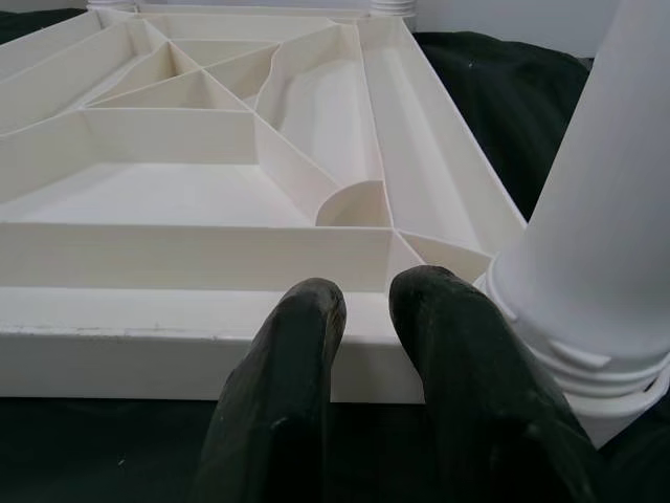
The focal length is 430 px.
If you measured from the camera, would the point at 313,344 or the point at 531,49 be closer?
point at 313,344
Estimate how far from the lens the point at 588,274 is. Answer in inches. Roughly is fine.
4
How far away does the point at 306,320 sit from the point where this was shot, in inches? Roughly is fine.
3
Need depth of the point at 537,141 from the camera. Answer in inches. Roughly is fine.
11
Where along the depth axis is the point at 17,138, counting from the camera, in inches? Roughly is fine.
7
